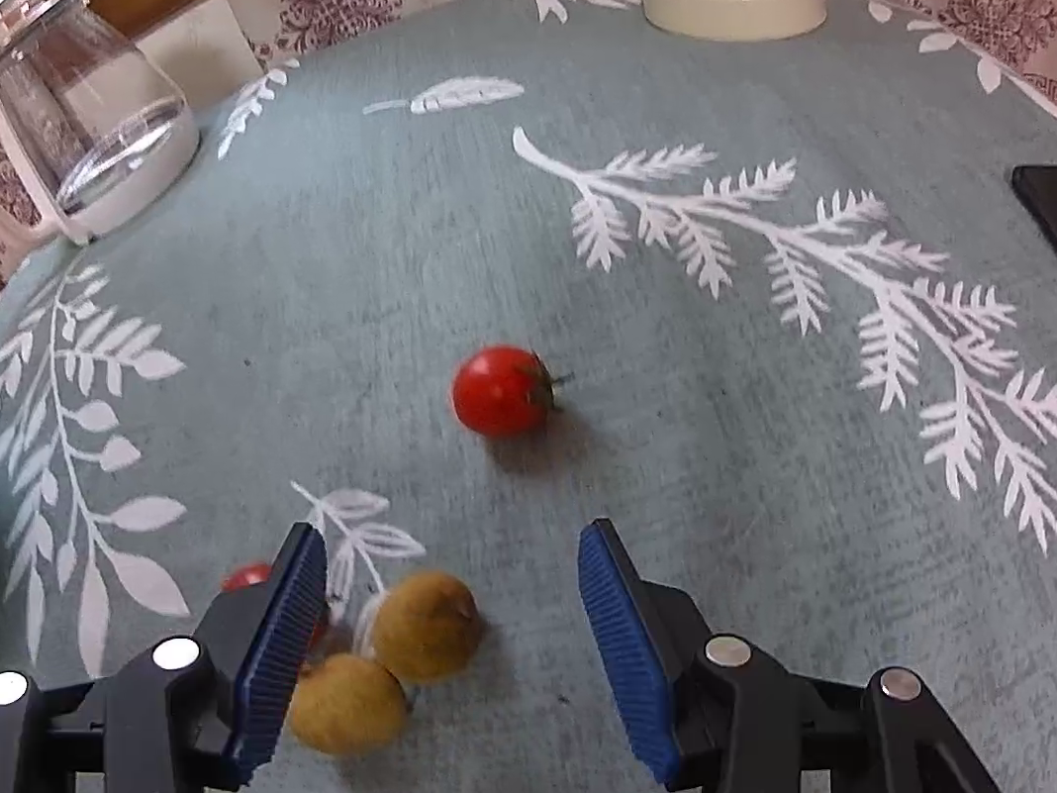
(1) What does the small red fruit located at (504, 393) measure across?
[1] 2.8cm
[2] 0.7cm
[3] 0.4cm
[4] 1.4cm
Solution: 1
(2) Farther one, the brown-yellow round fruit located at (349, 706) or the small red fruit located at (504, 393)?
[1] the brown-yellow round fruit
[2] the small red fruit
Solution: 2
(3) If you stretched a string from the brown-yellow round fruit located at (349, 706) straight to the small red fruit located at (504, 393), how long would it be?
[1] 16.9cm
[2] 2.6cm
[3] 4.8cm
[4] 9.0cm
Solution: 4
